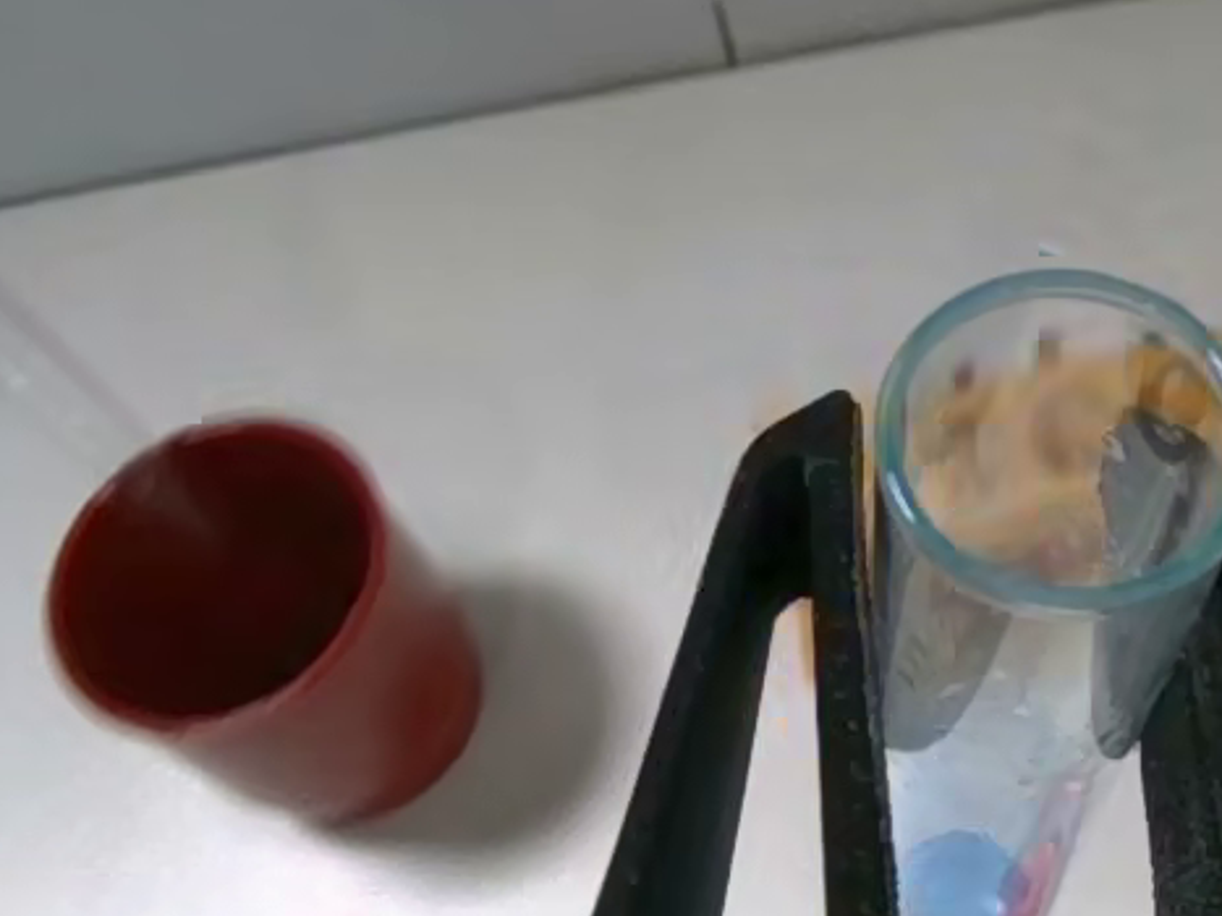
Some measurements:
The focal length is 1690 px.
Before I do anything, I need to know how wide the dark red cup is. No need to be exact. 0.08 m
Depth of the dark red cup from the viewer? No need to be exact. 0.46 m
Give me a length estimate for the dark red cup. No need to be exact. 0.11 m
